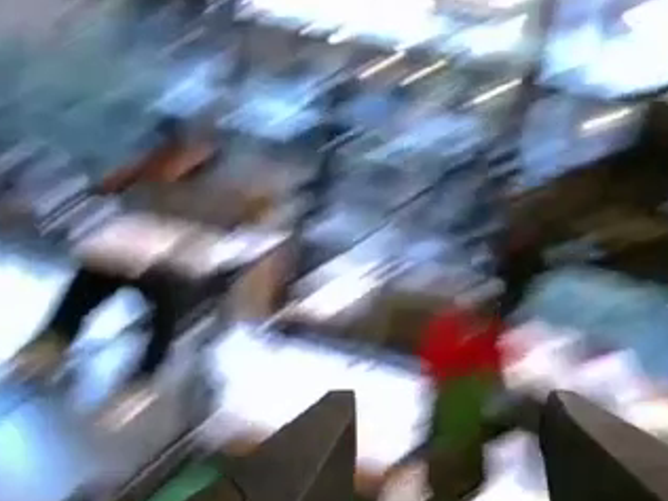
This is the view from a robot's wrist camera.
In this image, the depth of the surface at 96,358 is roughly 2.95 m.
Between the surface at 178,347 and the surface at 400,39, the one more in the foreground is the surface at 178,347.
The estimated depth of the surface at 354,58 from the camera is 3.30 m.
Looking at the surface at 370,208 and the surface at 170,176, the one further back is the surface at 370,208.
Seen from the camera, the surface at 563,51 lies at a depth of 3.16 m.
